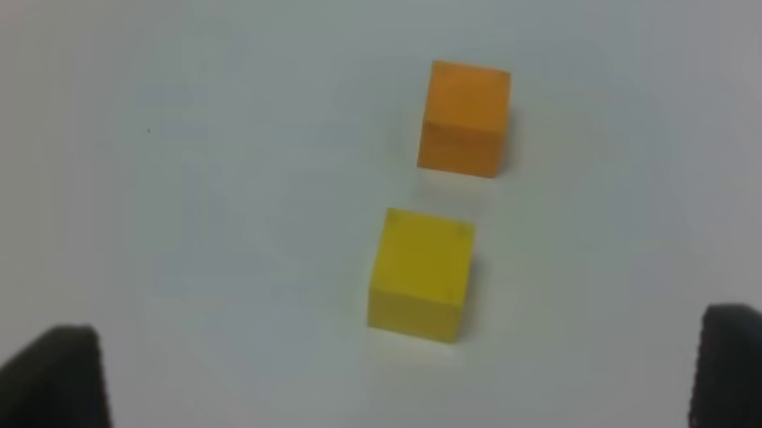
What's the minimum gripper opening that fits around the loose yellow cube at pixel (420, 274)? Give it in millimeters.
The loose yellow cube at pixel (420, 274): about 40 millimeters.
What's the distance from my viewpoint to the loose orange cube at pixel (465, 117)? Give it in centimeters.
41.6 centimeters from the camera.
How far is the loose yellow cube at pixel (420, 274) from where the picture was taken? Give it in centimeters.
36.3 centimeters.
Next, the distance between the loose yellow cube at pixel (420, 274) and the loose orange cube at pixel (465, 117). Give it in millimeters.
Around 90 millimeters.
